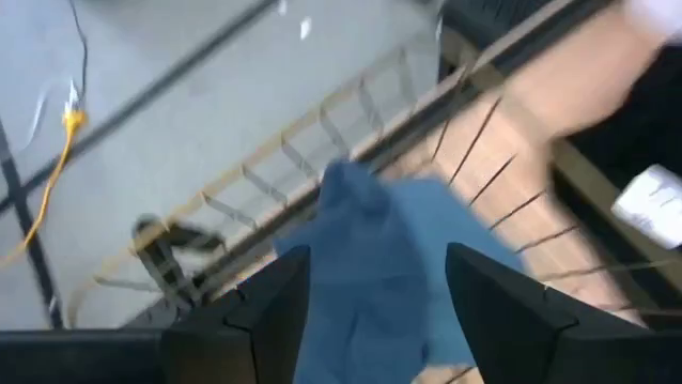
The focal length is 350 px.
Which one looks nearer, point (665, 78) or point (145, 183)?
point (665, 78)

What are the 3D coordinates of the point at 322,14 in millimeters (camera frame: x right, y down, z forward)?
(-73, -695, 1354)

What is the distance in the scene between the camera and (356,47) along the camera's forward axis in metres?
1.271

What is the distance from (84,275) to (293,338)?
62.03 inches

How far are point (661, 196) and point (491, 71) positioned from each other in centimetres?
15.8

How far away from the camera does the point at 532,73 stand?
0.298 meters

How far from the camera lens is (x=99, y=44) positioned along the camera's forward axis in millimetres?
1568

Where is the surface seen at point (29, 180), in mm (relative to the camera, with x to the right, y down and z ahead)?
(-1335, -50, 1477)

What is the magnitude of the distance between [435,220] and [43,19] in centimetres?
226.6

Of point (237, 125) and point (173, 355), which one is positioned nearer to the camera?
point (173, 355)

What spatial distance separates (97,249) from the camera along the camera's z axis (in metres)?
1.316

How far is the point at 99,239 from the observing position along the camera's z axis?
4.346ft

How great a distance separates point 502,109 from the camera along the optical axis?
11.72 inches

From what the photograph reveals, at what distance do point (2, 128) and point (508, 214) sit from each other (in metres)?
2.154

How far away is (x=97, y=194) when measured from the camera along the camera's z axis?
137.5 centimetres

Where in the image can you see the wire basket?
(352, 117)

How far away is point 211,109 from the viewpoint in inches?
52.88

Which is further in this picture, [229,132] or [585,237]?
[229,132]
